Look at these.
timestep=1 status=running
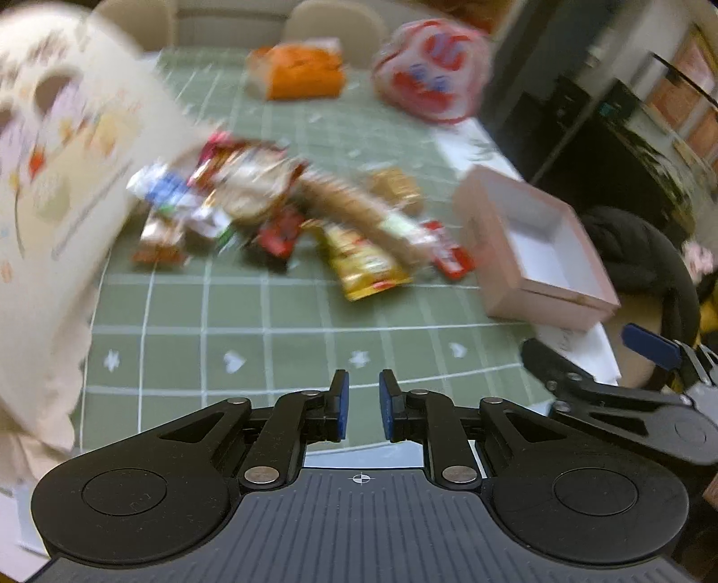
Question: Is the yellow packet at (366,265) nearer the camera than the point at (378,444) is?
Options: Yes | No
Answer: No

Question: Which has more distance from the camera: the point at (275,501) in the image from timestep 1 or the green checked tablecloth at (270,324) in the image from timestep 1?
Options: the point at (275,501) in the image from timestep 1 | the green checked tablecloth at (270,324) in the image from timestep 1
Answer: the green checked tablecloth at (270,324) in the image from timestep 1

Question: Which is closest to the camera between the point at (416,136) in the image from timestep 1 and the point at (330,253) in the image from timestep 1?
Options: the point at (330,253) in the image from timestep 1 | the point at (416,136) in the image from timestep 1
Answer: the point at (330,253) in the image from timestep 1

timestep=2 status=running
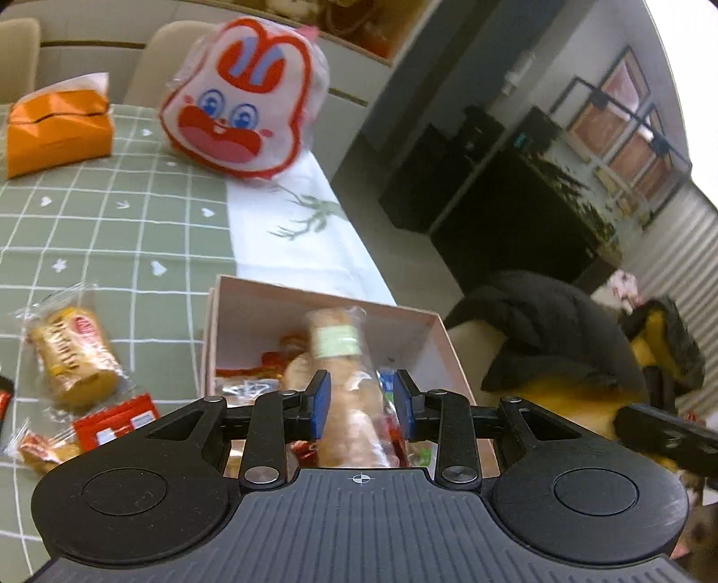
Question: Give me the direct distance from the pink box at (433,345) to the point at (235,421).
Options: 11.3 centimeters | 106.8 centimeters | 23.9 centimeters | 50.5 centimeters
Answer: 23.9 centimeters

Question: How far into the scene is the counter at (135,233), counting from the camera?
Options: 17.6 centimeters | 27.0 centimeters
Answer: 27.0 centimeters

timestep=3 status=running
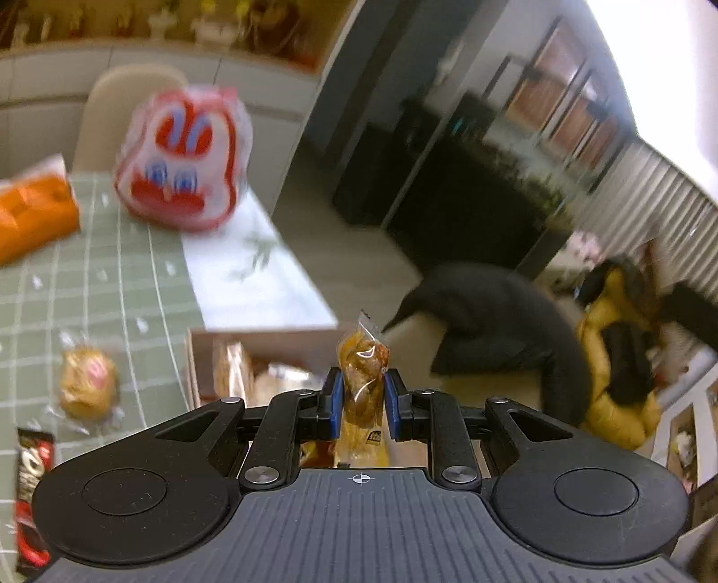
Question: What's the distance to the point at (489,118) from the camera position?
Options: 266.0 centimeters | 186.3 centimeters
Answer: 186.3 centimeters

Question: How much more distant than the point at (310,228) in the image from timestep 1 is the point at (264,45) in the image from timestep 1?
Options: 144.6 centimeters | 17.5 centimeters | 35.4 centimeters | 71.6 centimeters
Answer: 71.6 centimeters

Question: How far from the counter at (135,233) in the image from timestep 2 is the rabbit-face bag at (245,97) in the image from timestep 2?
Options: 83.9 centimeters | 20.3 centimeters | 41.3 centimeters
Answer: 20.3 centimeters

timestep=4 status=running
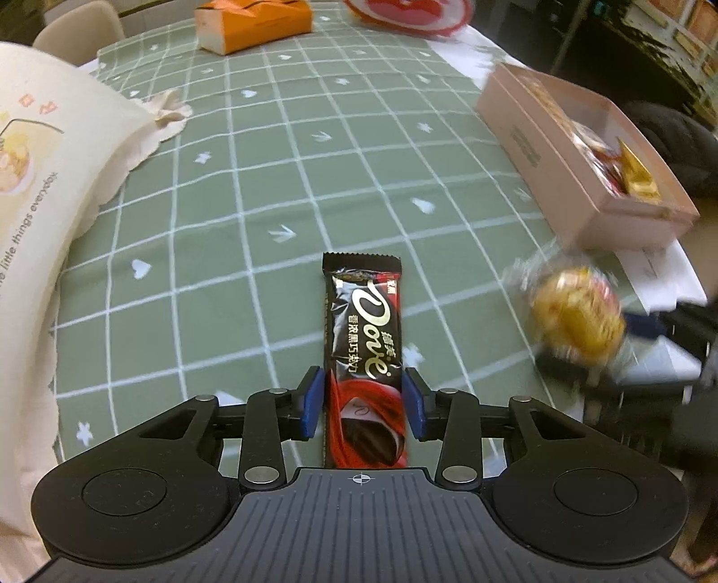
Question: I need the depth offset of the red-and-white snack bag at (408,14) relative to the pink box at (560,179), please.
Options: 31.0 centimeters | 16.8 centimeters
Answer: 16.8 centimeters

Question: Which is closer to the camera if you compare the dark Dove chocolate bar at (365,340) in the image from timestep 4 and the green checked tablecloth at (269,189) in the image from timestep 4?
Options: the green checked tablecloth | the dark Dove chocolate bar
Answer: the dark Dove chocolate bar

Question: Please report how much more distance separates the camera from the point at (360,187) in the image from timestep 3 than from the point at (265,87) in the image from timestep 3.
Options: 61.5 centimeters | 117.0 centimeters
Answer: 117.0 centimeters

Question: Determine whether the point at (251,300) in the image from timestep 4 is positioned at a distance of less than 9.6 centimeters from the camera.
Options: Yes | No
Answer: No

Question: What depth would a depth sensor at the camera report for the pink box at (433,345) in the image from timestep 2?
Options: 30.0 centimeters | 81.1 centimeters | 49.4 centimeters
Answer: 30.0 centimeters

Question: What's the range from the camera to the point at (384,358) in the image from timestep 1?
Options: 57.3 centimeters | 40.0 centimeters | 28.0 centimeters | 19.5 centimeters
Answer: 28.0 centimeters

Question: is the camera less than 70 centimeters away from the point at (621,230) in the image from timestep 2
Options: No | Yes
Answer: No

